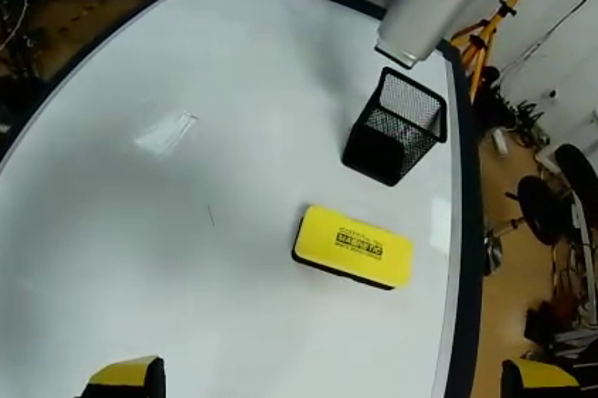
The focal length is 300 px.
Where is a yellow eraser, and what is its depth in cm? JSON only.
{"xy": [340, 245], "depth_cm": 26.7}
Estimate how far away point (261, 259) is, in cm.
26.4
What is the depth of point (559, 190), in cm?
206.8
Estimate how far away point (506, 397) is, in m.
0.070
